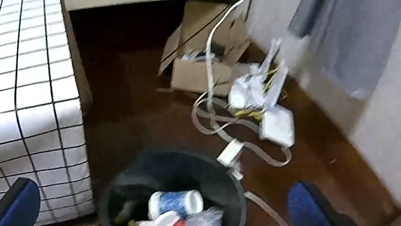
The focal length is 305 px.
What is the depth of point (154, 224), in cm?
54.6
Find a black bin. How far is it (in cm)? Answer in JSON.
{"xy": [237, 200], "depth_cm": 48.8}
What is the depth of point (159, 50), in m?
1.23
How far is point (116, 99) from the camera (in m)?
1.00
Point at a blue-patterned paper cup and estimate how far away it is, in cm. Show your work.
Location: (176, 201)
Edges: (148, 206), (203, 201)
Span in pixels = sqrt((203 - 148)^2 + (206 - 201)^2) = 55 px
Actual span ≈ 11.1 cm
Distance from the camera = focal length * actual span / span in pixels = 305 * 11.1 / 55 = 61.6 cm
